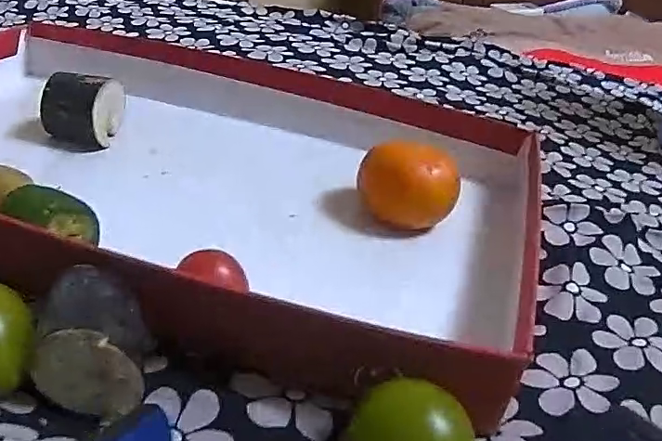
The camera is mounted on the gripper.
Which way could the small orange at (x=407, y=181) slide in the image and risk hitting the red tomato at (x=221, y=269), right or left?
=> left
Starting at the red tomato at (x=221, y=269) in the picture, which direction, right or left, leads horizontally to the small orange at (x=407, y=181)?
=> right
